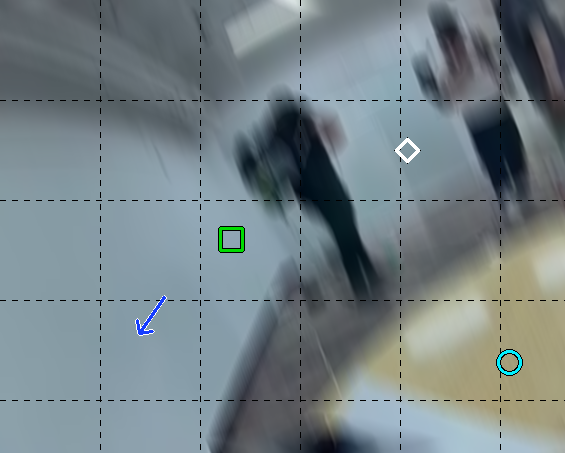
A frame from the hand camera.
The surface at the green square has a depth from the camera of 3.20m.
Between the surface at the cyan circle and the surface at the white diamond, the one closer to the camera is the surface at the cyan circle.
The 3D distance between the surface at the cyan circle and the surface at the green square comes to 3.20m.
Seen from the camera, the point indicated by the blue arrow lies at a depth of 1.37m.
